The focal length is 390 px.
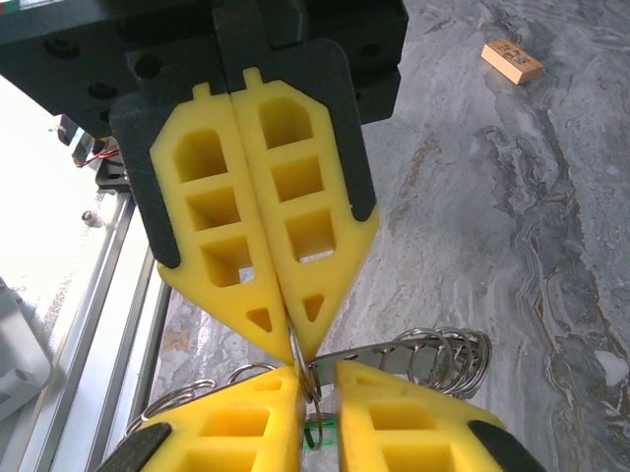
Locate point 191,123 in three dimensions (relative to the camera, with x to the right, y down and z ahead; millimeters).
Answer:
(-27, -24, 83)

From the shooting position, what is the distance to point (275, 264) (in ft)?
0.281

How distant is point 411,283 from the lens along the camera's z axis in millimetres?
277

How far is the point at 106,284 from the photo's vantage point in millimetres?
287

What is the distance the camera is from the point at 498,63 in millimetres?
408

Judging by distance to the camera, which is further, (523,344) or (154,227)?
(523,344)

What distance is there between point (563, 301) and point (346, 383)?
9.83 inches

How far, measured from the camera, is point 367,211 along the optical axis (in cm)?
8.6

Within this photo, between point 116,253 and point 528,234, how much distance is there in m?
0.323

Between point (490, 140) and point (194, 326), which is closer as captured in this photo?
point (194, 326)

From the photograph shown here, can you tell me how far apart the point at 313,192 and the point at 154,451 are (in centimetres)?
6.0

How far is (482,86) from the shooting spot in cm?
40.0

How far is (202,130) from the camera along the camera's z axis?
83 millimetres

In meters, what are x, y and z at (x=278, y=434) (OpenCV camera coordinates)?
(-0.006, 0.032, 0.061)

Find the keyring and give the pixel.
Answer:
[433, 351]

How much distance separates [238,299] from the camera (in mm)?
86

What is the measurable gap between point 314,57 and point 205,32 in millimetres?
28

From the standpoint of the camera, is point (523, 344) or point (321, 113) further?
point (523, 344)
